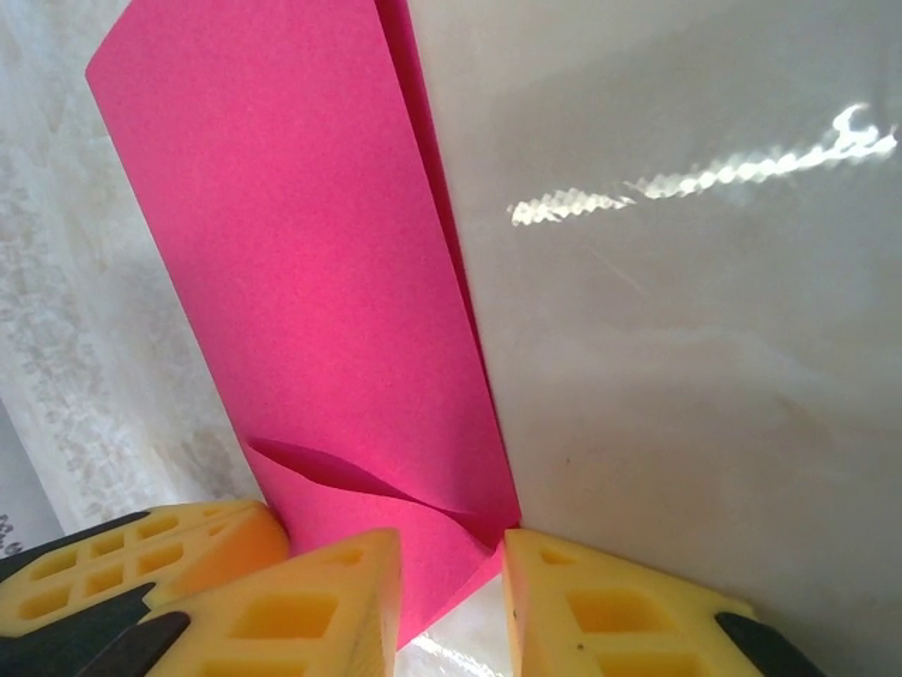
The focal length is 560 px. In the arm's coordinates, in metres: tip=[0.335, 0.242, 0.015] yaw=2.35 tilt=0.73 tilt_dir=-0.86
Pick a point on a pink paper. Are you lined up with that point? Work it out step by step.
Pink paper: pixel (258, 120)
Spot straight below the gripper: (471, 540)
Offset right in the picture: about -0.047 m
Offset up in the picture: about 0.068 m
Picture right, in the arm's axes = (cos(yaw), sin(yaw)) = (cos(2.35), sin(2.35)) = (-0.703, 0.711)
Picture up, in the arm's axes = (-sin(yaw), cos(yaw)) = (-0.711, -0.703)
Move = offset right * picture right + offset up * picture up = -0.047 * (-0.703, 0.711) + 0.068 * (-0.711, -0.703) = (-0.015, -0.081) m
Goal = tip + move = (0.335, 0.242) + (-0.015, -0.081) = (0.320, 0.161) m
Length of the move = sqrt((-0.015)^2 + (-0.081)^2) = 0.082 m
Lined up (within 0.02 m)? 0.082 >= 0.02, so no
